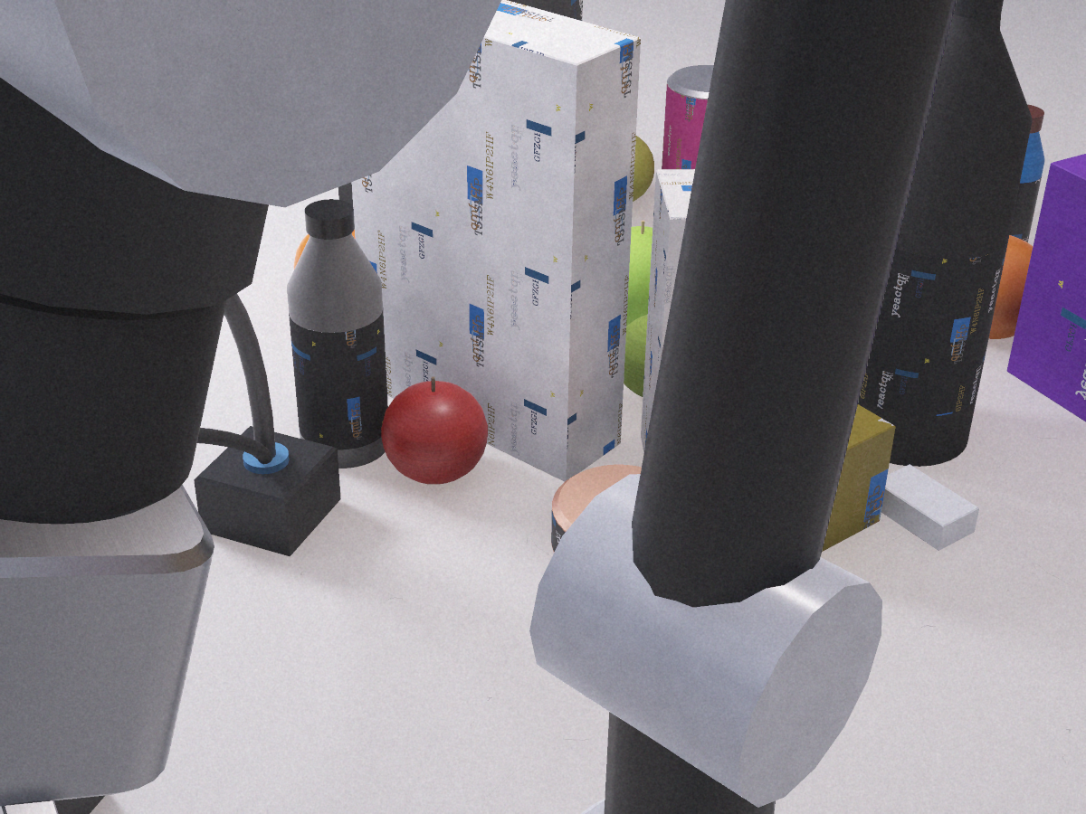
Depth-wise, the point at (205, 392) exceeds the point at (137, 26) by 3.2 inches.
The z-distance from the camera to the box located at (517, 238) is 36.3 inches.
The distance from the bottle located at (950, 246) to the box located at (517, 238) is 10.4 inches.
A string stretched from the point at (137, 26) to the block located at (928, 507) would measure 31.1 inches.
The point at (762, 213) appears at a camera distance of 19.2 inches.
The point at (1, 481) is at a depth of 10.6 inches.
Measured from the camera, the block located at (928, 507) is 36.9 inches away.
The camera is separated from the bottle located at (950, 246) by 36.2 inches.
